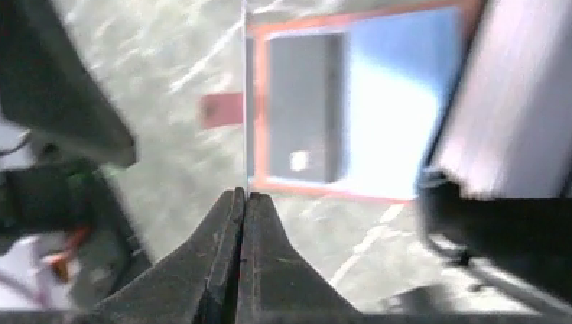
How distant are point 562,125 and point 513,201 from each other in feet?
0.127

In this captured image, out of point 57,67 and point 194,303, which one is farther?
point 57,67

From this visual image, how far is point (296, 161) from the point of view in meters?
0.383

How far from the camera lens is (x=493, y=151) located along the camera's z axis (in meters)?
0.243

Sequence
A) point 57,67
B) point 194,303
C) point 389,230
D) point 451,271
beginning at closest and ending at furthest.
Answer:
point 194,303
point 57,67
point 451,271
point 389,230

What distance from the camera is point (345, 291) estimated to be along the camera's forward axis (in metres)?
0.372

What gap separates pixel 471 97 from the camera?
0.249 meters

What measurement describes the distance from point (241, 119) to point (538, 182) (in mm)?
219

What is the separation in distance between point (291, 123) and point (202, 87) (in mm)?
93

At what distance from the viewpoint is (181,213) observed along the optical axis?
47.9cm

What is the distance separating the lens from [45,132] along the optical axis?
0.839ft

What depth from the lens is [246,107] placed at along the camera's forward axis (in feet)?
1.378

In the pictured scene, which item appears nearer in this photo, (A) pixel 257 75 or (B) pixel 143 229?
(A) pixel 257 75

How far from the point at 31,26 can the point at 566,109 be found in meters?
0.209

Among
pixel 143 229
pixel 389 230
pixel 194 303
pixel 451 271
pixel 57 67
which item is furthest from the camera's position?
pixel 143 229

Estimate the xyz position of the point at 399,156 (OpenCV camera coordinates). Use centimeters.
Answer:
(6.0, -0.3, 33.9)

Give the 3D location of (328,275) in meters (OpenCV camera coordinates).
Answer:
(0.025, 0.067, 0.379)

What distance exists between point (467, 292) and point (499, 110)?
0.377ft

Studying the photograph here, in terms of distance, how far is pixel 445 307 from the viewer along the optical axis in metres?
0.326

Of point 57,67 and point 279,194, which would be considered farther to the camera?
point 279,194

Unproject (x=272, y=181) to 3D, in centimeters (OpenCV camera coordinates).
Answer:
(-0.9, 1.2, 40.0)

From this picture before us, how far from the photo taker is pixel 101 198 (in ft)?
1.797

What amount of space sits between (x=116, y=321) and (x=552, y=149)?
218 mm
